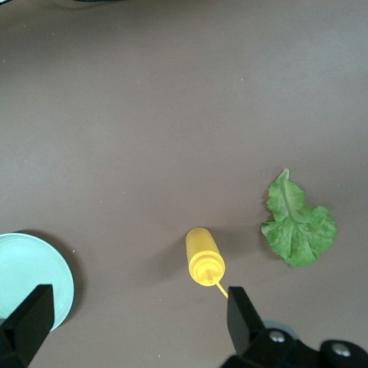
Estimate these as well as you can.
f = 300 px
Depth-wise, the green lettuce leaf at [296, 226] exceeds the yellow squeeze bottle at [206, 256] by 133 mm.
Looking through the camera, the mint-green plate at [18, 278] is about 518 mm away.
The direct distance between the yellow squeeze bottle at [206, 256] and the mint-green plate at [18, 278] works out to 362 mm.
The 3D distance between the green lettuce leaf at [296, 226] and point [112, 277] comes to 339 mm.
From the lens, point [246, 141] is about 513 mm away.
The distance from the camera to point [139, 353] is 550 mm.
